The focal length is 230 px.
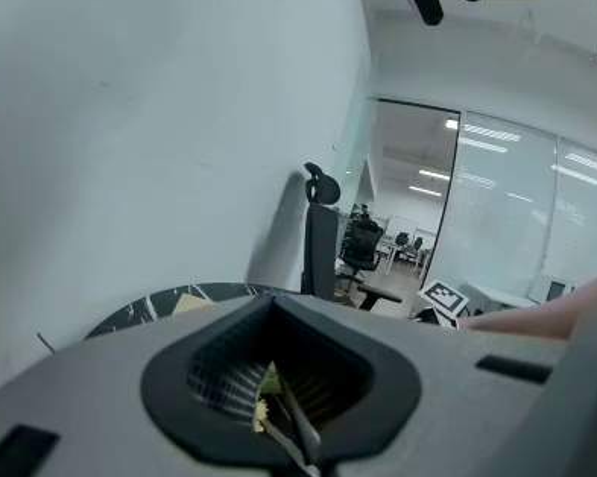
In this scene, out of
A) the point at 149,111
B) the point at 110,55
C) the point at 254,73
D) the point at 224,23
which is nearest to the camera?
the point at 110,55

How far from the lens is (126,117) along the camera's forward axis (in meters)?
0.296

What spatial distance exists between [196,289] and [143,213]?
0.220m

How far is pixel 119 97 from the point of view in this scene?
26.7 centimetres

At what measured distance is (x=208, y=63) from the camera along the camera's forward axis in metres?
0.392

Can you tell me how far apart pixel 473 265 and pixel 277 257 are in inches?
78.41

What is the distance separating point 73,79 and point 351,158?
6.089ft

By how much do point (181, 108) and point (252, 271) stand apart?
0.703 metres

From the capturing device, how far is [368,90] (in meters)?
1.831

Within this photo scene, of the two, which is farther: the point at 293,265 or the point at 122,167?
the point at 293,265

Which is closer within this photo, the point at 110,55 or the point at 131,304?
the point at 110,55

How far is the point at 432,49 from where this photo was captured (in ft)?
6.157

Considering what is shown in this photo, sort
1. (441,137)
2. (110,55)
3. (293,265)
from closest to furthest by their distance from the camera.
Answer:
(110,55) < (293,265) < (441,137)

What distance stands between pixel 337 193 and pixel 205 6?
3.227 feet

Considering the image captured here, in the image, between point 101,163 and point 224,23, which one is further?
point 224,23

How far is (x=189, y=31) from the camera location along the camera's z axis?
311mm

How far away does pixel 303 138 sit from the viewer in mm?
970

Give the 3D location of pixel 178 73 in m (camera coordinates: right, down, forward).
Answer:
(-0.239, -0.324, 0.343)

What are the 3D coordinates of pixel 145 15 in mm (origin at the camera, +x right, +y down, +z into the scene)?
(-262, -374, 224)

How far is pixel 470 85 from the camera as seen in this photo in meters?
1.819

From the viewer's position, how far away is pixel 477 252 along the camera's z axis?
1.996m

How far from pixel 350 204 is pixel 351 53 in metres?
1.314

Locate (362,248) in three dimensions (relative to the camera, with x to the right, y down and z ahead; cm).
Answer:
(101.8, 17.3, 370.0)
